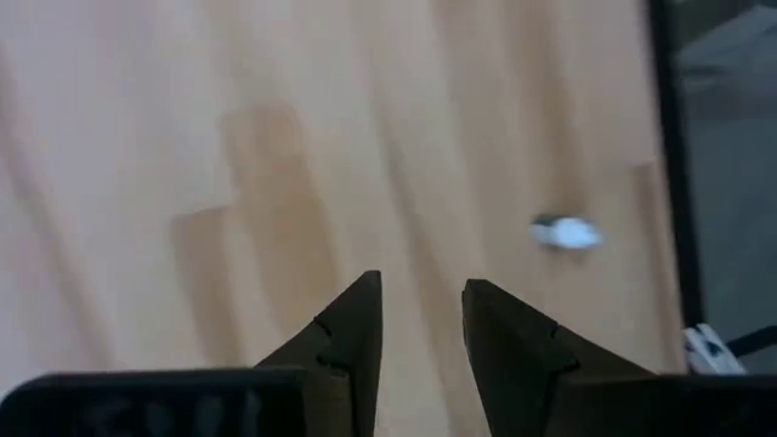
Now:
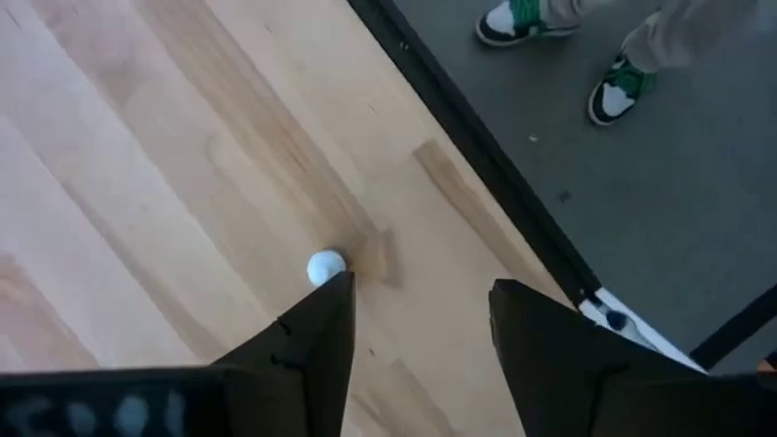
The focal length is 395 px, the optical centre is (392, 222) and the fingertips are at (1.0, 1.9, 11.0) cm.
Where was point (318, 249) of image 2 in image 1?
[546, 213]
